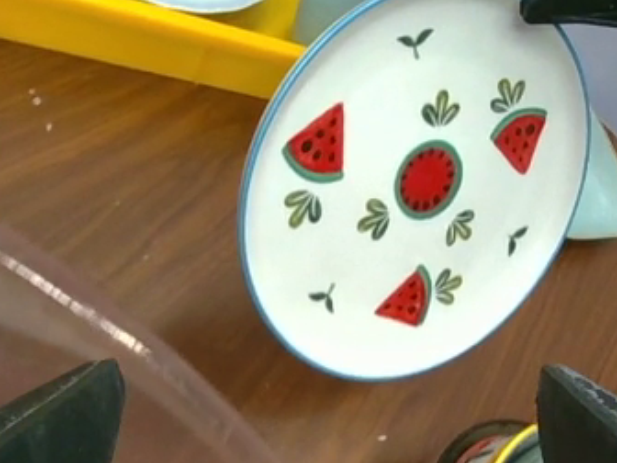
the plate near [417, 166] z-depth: 353mm
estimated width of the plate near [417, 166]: 200mm
